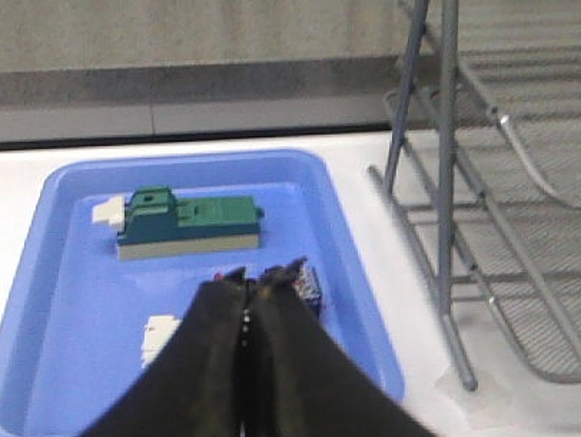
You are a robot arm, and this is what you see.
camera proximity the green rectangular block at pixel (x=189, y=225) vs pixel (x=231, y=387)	Pixel (x=231, y=387).
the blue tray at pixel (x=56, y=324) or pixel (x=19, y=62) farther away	Pixel (x=19, y=62).
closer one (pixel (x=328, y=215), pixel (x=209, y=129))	Pixel (x=328, y=215).
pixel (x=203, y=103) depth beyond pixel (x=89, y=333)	21.4 cm.
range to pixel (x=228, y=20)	80.9 cm.
